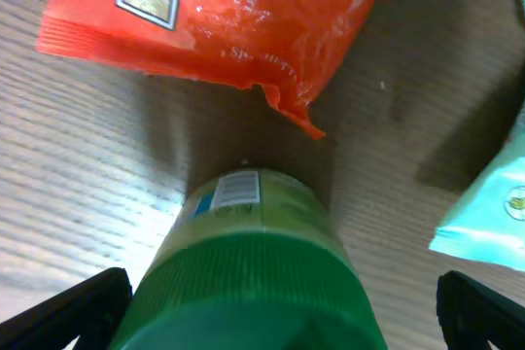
> If a flashlight at the green-lidded jar were aimed straight at the light blue packet @ column 517, row 223, which way across the photo would its beam point, left or right?
right
> If the arm must grab whichever item is horizontally nearer the left edge of the image, which does it take, the green-lidded jar or the light blue packet @ column 517, row 223?
the green-lidded jar
> Suppose a sound pulse were emitted from the camera. Which would it hit later, the light blue packet @ column 517, row 223 or the green-lidded jar?
the light blue packet
> Suppose a depth sensor read the green-lidded jar as exactly as far away as the light blue packet @ column 517, row 223, and the reading for the light blue packet @ column 517, row 223 was accurate. Was the reading for the green-lidded jar too high or too low?
too high
